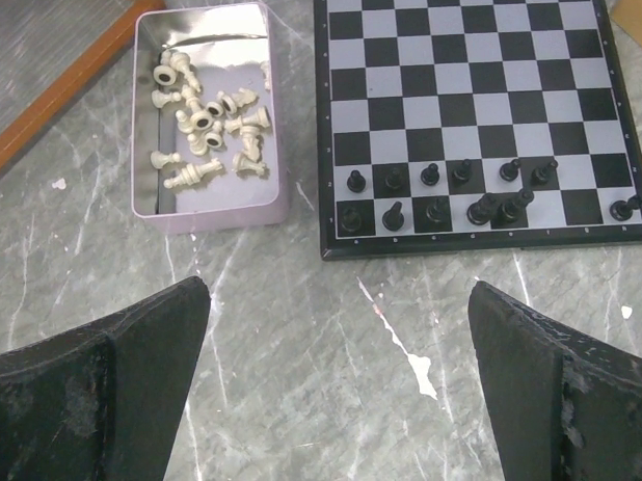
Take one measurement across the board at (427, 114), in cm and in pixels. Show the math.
Actual span ≈ 27.8 cm
Edges: (317, 121), (628, 104)
Span in the image = √((628 - 317)² + (121 - 104)²) = 311 px
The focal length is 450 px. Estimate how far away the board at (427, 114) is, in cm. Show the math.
Distance from the camera = focal length · actual span / span in the image = 450 · 27.8 / 311 = 40.2 cm
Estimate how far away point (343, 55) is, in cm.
41.4
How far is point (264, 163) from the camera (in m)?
0.394
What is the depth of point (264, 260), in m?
0.381
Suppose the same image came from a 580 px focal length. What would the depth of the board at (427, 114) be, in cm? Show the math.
Distance from the camera = focal length · actual span / span in the image = 580 · 27.8 / 311 = 51.8 cm
